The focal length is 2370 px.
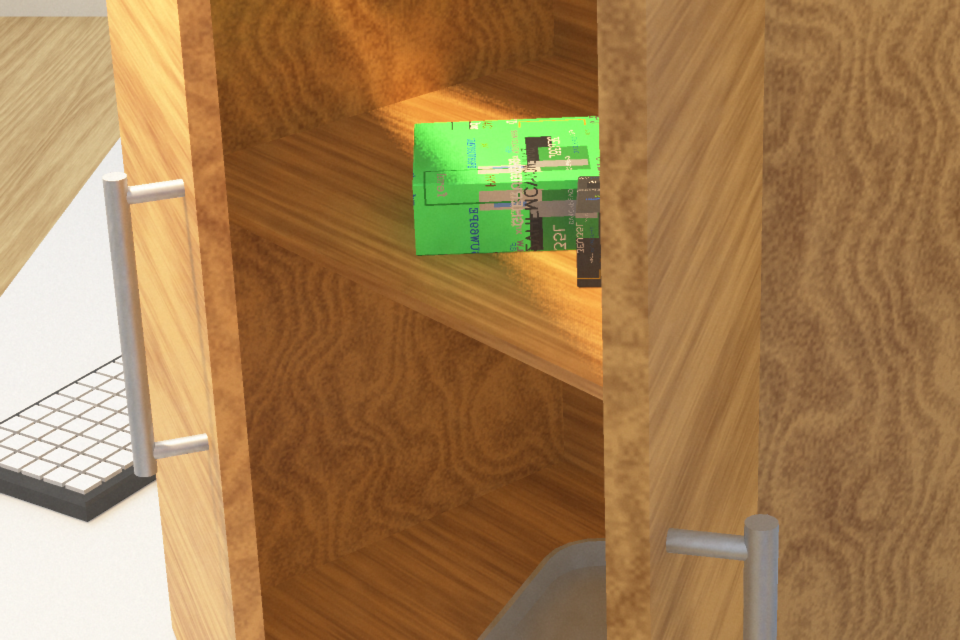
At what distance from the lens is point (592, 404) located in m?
1.482

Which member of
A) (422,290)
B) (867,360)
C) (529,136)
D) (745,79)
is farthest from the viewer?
(529,136)

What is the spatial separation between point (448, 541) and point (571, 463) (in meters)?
0.122

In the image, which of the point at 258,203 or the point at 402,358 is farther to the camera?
the point at 402,358

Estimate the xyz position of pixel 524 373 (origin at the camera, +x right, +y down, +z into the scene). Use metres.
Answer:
(0.028, 0.033, 1.475)

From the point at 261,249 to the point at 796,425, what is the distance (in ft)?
1.406

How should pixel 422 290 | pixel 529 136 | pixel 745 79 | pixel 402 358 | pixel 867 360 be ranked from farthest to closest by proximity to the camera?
pixel 402 358 → pixel 529 136 → pixel 422 290 → pixel 867 360 → pixel 745 79

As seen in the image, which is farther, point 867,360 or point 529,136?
point 529,136

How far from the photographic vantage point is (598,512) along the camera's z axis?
1459 millimetres

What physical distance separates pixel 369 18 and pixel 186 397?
0.268m

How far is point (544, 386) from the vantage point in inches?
58.66

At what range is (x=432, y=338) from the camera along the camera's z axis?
1415 mm

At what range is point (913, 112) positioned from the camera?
0.959m

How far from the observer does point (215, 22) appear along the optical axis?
4.082ft

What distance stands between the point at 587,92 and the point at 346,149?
0.508 feet

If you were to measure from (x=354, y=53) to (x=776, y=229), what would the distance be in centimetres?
44.1

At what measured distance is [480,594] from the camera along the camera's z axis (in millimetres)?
1376

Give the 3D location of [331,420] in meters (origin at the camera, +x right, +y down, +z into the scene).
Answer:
(-0.087, 0.059, 1.382)

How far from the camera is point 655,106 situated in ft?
2.245

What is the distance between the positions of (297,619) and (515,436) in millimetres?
206

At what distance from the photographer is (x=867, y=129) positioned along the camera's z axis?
37.16 inches

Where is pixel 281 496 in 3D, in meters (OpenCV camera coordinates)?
(-0.115, 0.102, 1.375)

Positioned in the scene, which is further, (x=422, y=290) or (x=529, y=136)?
(x=529, y=136)
